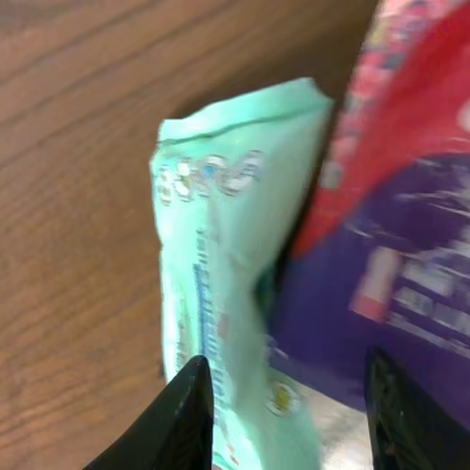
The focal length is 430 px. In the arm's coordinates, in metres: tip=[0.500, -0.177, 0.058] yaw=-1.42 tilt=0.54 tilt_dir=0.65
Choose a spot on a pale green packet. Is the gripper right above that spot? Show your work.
Pale green packet: at (233, 163)
Where the gripper would land: (294, 368)
Error right in the picture ≈ -0.024 m
Error up in the picture ≈ 0.058 m
Picture right, in the arm's axes = (cos(yaw), sin(yaw)) = (cos(-1.42), sin(-1.42)) = (0.150, -0.989)
Picture up, in the arm's axes = (-sin(yaw), cos(yaw)) = (0.989, 0.150)
Move = error right × picture right + error up × picture up = -0.024 × (0.150, -0.989) + 0.058 × (0.989, 0.150) = (0.054, 0.032) m
Target = tip + move = (0.500, -0.177) + (0.054, 0.032) = (0.554, -0.145) m
Length of the move = √(0.054² + 0.032²) = 0.063 m
Lined up (within 0.02 m)? 0.063 ≥ 0.02, so no
